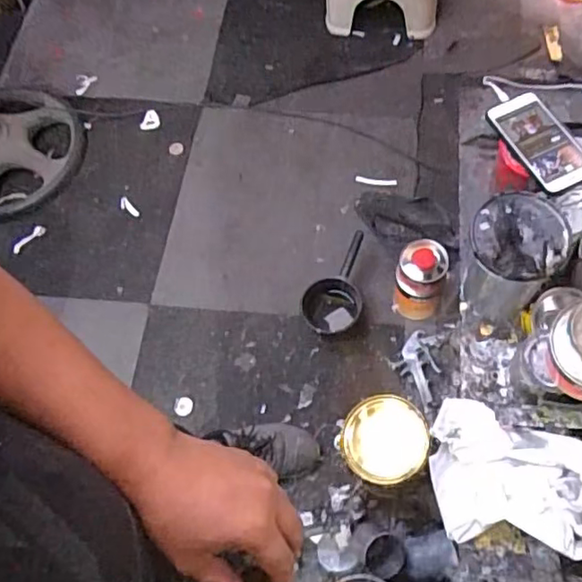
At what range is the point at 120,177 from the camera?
1.676m

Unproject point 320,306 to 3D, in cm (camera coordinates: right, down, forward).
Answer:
(7.2, 3.4, 139.4)

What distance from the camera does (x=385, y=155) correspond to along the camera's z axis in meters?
1.621

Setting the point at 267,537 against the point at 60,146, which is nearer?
the point at 267,537

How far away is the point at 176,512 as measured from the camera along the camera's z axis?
43.7 cm

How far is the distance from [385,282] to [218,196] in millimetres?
493

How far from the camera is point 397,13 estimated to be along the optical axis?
5.580 ft

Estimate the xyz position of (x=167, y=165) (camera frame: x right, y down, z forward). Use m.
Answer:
(-0.316, -0.335, 1.669)

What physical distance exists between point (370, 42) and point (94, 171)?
0.856 metres

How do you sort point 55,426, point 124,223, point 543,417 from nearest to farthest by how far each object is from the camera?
point 55,426, point 543,417, point 124,223

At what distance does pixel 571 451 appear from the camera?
0.664 m

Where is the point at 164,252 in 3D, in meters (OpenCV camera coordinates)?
(-0.306, -0.097, 1.575)

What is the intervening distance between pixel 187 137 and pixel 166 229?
301 millimetres

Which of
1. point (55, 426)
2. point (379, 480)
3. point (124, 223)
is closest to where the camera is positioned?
point (55, 426)

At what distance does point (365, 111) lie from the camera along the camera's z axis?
1705 millimetres

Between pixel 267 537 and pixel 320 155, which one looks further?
pixel 320 155

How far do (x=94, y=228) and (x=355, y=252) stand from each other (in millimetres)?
680

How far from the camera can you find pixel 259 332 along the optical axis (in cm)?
143.6

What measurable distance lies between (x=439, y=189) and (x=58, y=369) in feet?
4.102

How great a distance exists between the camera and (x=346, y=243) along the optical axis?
1476 mm

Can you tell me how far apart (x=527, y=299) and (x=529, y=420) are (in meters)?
0.184

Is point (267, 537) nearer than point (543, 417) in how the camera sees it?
Yes

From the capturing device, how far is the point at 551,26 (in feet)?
5.465
